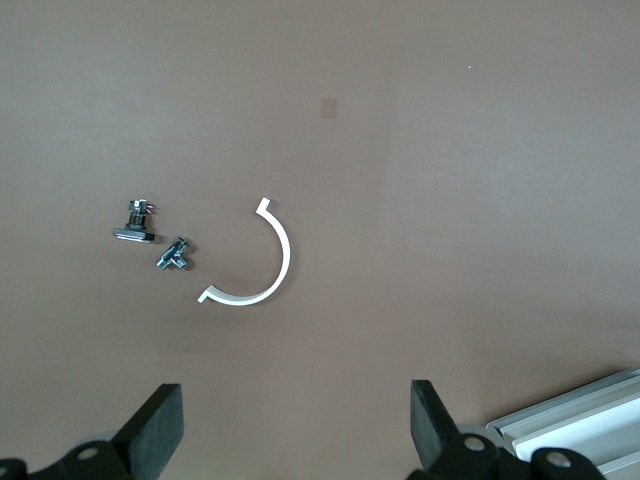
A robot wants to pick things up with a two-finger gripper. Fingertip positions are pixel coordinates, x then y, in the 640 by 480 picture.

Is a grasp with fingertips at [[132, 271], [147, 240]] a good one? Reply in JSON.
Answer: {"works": false, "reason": "finger_hits_object"}

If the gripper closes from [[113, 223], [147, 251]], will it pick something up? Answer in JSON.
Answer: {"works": false, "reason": "slips"}

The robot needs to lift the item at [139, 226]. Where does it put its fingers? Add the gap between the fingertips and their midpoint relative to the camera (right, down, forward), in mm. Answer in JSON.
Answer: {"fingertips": [[122, 217], [156, 246]], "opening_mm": 71, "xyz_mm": [-294, -20, 619]}

